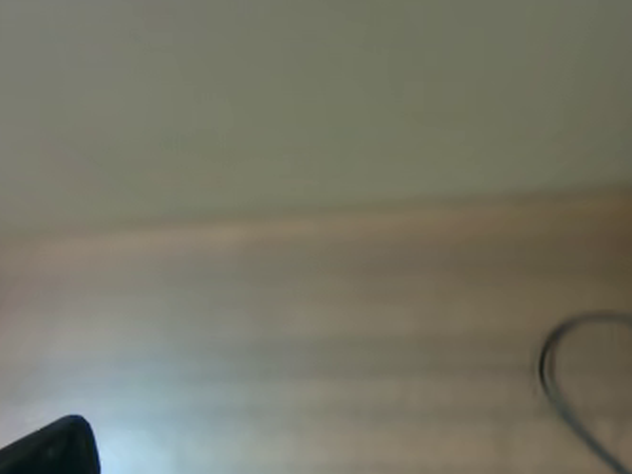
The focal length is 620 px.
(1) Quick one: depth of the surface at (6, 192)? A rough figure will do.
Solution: Along the camera's viewing axis, the surface at (6, 192) is 34in out.
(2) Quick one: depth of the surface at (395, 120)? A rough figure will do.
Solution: Along the camera's viewing axis, the surface at (395, 120) is 27in out.
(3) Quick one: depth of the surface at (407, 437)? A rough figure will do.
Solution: Along the camera's viewing axis, the surface at (407, 437) is 24in out.
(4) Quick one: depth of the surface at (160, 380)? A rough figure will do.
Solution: Along the camera's viewing axis, the surface at (160, 380) is 29in out.
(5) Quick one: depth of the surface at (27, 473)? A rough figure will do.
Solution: Along the camera's viewing axis, the surface at (27, 473) is 3in out.
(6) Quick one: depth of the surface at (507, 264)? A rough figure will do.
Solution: Along the camera's viewing axis, the surface at (507, 264) is 27in out.
